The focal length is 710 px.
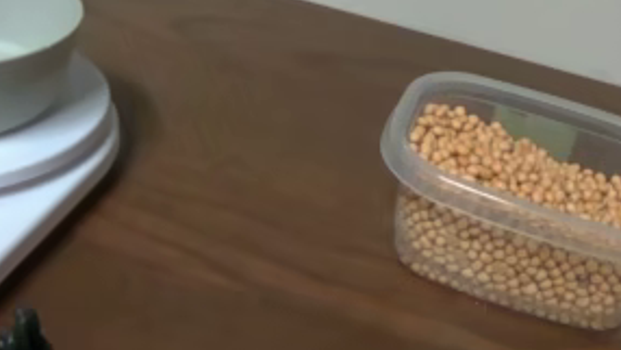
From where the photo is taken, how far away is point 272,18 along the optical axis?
582mm

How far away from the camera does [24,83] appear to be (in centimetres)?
32.3

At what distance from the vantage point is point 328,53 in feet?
1.790

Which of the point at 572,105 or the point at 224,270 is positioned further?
the point at 572,105

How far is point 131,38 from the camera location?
20.33 inches

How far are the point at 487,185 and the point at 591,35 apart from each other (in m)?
0.339

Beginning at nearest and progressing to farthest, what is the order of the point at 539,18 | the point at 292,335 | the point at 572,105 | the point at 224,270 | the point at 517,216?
the point at 517,216, the point at 292,335, the point at 224,270, the point at 572,105, the point at 539,18

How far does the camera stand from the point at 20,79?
1.045ft

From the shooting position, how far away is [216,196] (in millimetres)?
386

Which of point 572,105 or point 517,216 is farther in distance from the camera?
point 572,105

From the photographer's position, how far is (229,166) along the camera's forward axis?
0.410 meters

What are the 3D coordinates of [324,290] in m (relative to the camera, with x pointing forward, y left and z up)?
(0.342, -0.008, -0.054)

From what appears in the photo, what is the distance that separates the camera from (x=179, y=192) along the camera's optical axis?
0.386m

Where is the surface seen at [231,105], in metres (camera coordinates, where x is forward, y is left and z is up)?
(0.462, 0.050, 0.045)

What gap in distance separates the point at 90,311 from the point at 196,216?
3.01 inches

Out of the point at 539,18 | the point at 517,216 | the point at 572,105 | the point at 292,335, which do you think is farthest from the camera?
the point at 539,18

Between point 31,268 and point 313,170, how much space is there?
0.159 metres

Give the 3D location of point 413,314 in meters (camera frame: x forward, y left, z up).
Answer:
(0.338, -0.050, -0.066)

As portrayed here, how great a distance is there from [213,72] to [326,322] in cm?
22.8

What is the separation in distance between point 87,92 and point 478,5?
34.5 centimetres

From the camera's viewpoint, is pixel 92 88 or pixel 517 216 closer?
pixel 517 216

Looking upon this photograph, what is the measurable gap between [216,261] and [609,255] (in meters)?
0.180

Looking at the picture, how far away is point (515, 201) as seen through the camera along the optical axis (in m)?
0.295
